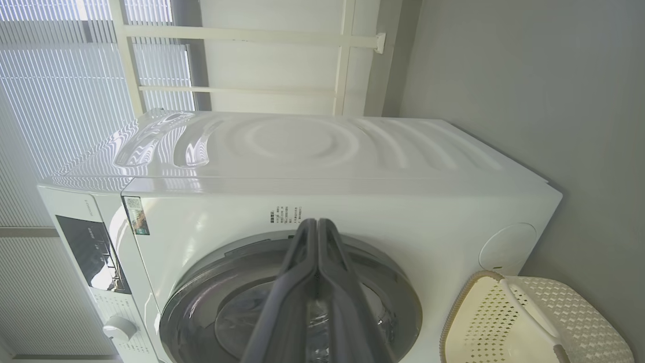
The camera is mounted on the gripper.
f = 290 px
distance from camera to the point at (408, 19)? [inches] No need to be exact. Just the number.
38

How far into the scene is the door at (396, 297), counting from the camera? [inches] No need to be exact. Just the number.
18

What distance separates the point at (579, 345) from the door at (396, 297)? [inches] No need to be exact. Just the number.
9

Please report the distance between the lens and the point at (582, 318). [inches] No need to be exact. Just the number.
15

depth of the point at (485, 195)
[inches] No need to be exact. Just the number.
17

